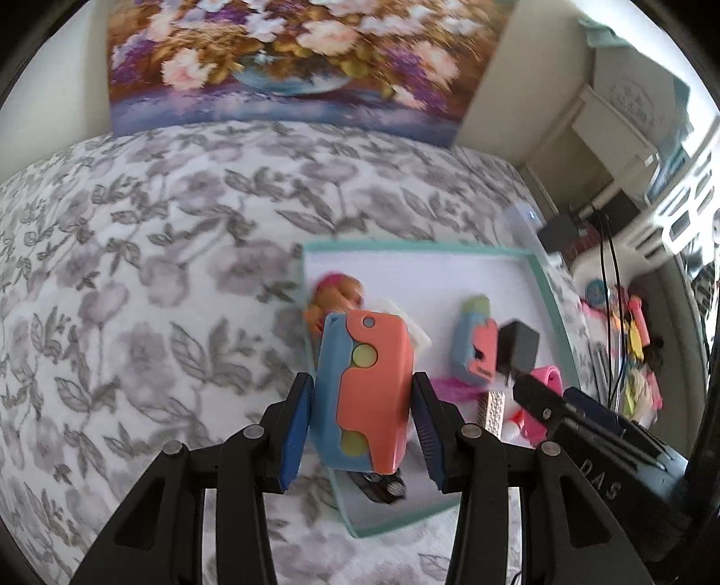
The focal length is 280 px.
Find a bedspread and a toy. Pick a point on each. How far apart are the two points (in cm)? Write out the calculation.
Bedspread: pixel (151, 317), depth ≈ 19.1 cm
Toy: pixel (361, 401), depth ≈ 10.5 cm
Offset across the image ≈ 18.3 cm
Depth offset = 19.1 - 10.5 = 8.6 cm
Distance = √(offset across the image² + depth offset²) = √(18.3² + 8.6²) = 20.2 cm
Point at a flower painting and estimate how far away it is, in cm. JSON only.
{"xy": [336, 82], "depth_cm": 29.5}
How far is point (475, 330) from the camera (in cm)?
23.7
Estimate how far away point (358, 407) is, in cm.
10.4
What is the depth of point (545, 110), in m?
0.377
